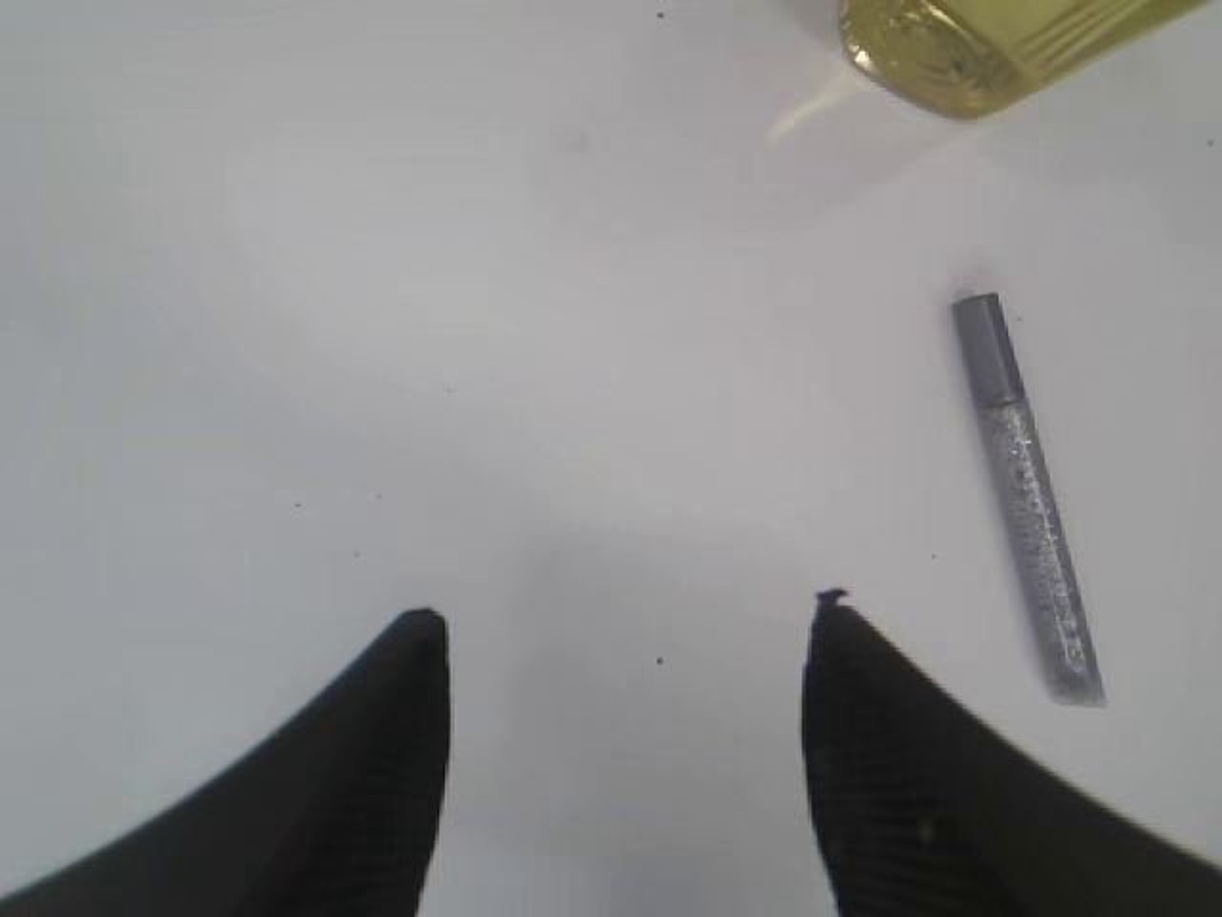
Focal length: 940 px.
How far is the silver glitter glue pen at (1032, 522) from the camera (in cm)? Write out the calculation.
Real size ≈ 12.5 cm
Edge pixels: (973, 296), (1080, 704)
Apparent size = √((1080 - 973)² + (704 - 296)²) = 422 px
Distance from the camera = focal length × real size / apparent size = 940 × 12.5 / 422 = 27.8 cm
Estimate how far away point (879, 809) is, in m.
0.09
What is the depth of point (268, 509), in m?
0.25
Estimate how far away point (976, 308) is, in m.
0.28
